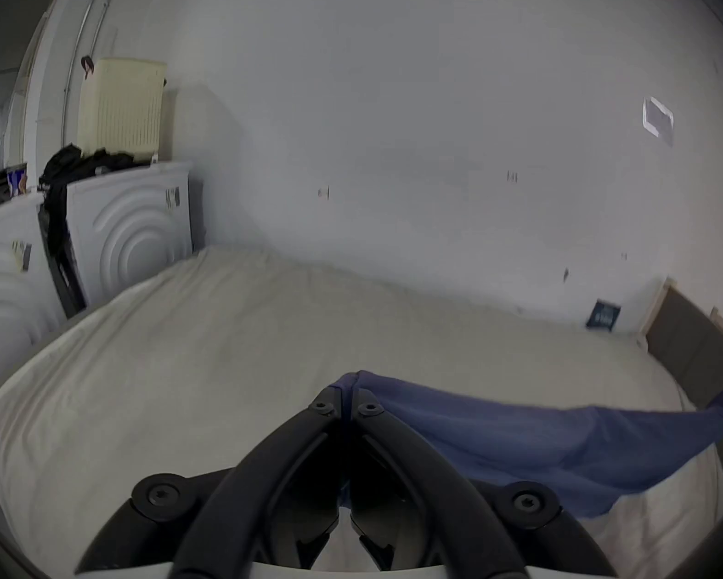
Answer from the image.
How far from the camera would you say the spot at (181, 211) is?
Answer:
Somewhere near 87.3 centimetres.
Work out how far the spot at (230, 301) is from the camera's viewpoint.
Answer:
I'd estimate 71.1 centimetres.
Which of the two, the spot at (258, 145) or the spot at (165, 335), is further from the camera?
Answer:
That would be the spot at (258, 145).
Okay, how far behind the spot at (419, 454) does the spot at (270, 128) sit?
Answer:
68.8 centimetres.
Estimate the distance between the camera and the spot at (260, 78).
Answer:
The depth is 65.9 centimetres.
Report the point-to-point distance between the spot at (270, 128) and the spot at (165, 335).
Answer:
Around 73.5 centimetres, point to point.
